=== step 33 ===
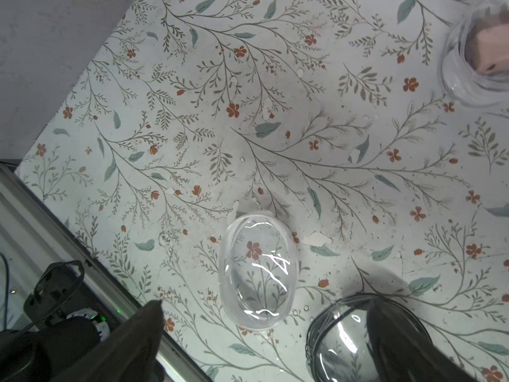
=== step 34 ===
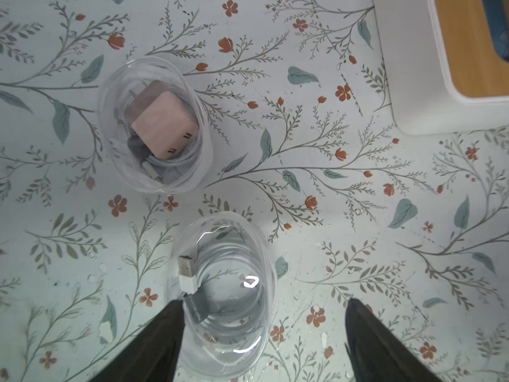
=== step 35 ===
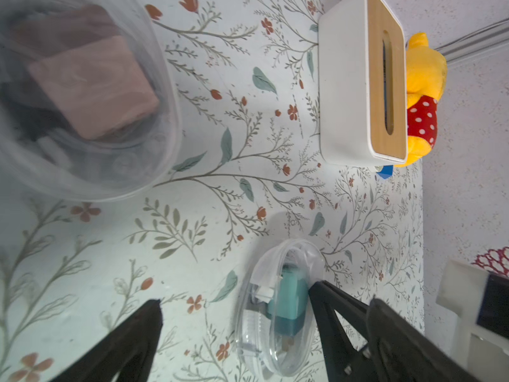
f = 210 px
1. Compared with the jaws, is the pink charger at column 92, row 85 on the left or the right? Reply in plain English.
To center on the pink charger at column 92, row 85, the arm must translate left.
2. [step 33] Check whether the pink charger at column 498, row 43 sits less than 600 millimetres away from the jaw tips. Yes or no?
yes
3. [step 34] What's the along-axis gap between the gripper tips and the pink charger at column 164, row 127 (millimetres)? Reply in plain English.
Moving straight along its axis, the tool tip reaches the level of the pink charger at column 164, row 127 after 105 millimetres.
